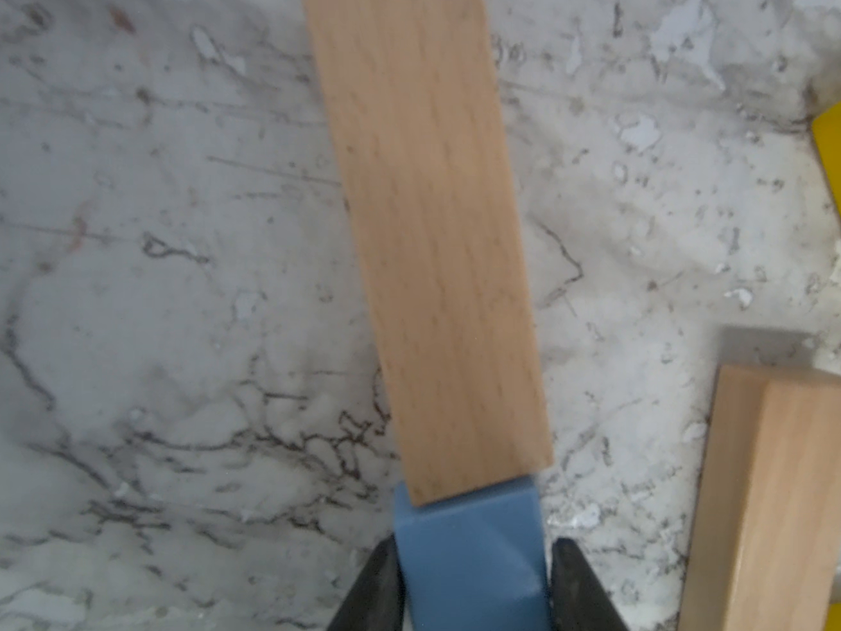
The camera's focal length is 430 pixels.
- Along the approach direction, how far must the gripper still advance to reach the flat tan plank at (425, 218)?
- 12 mm
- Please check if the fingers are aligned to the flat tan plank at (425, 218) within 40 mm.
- no
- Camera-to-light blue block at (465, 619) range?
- 83 mm
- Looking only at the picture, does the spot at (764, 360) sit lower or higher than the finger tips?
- higher
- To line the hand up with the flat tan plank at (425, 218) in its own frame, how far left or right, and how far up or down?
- left: 7 mm, up: 67 mm
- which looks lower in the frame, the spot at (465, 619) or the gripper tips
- the spot at (465, 619)
